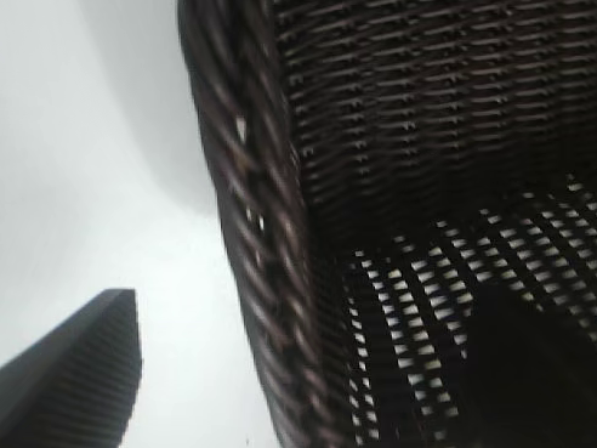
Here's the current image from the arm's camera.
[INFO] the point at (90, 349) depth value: 9.8 centimetres
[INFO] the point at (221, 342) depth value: 27.9 centimetres
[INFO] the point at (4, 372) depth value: 8.9 centimetres
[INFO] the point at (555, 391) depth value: 9.2 centimetres
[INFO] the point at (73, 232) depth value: 23.6 centimetres
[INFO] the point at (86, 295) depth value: 24.9 centimetres
